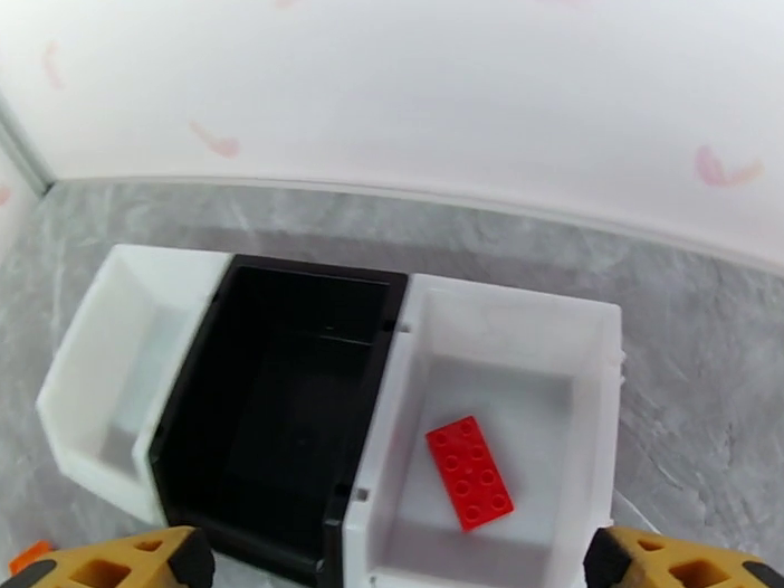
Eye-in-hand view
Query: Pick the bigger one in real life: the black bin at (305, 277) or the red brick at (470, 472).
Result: black bin
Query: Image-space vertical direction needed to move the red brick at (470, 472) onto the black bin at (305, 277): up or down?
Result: up
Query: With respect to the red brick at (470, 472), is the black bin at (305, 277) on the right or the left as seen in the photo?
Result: left
